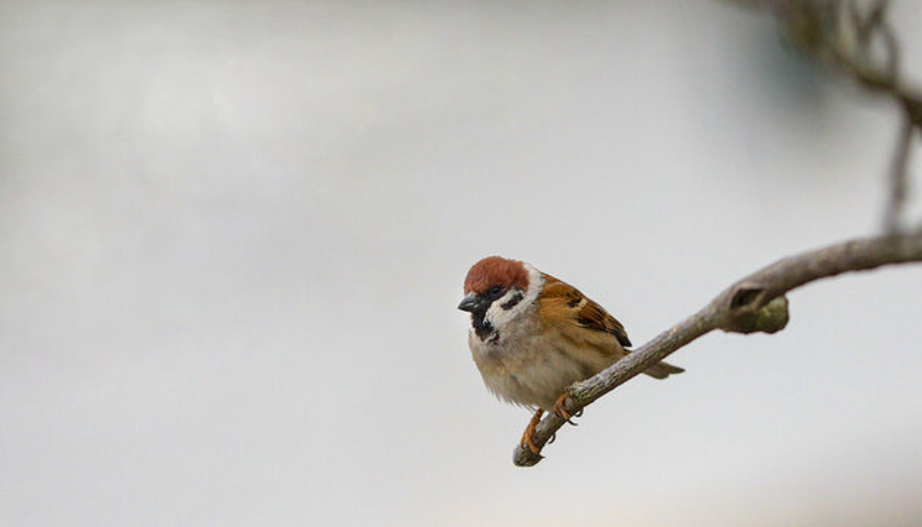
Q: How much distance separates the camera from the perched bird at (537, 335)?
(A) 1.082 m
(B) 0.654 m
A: B
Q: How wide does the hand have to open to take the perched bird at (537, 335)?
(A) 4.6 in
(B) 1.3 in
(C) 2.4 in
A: C
